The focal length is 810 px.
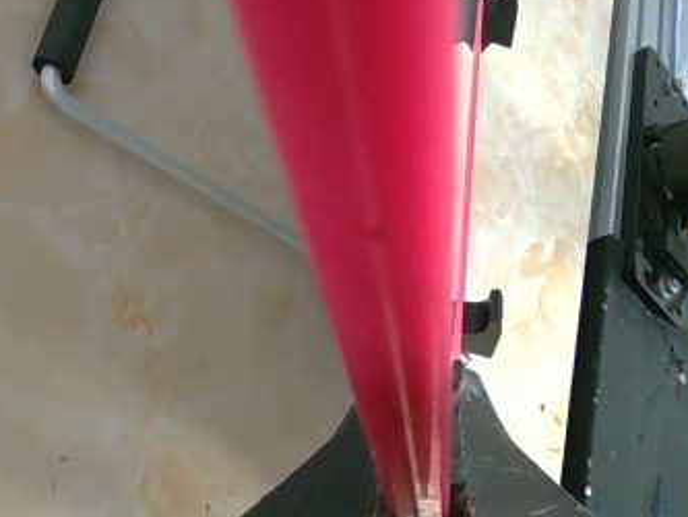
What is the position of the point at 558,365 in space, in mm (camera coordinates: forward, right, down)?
(365, 99, 49)

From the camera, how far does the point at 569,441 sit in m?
0.363

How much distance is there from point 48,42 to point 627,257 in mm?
319

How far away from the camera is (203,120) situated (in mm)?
251

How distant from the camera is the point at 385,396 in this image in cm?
7.3

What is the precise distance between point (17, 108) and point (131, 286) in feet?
0.170

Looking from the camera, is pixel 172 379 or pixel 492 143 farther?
pixel 492 143

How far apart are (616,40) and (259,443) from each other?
0.406m

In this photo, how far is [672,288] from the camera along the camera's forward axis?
1.489 feet

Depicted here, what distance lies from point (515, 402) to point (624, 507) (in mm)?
89

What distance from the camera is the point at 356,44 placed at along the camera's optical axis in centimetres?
4.7

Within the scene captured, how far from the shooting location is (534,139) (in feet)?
1.328

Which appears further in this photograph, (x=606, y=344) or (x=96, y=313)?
(x=606, y=344)

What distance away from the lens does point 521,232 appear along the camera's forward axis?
1.215 feet

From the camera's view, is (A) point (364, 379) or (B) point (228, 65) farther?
(B) point (228, 65)

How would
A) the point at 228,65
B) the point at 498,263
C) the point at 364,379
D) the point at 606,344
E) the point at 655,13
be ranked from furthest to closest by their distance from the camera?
1. the point at 655,13
2. the point at 606,344
3. the point at 498,263
4. the point at 228,65
5. the point at 364,379

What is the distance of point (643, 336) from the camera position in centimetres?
42.5

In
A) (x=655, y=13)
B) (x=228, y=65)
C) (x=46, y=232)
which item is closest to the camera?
(x=46, y=232)

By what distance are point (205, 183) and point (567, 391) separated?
20.4cm

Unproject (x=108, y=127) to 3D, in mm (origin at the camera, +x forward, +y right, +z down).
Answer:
(226, -63, -35)

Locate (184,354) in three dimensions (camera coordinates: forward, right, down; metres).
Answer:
(0.224, -0.043, 0.026)

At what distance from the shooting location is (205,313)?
23.2cm

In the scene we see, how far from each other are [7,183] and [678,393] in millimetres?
372
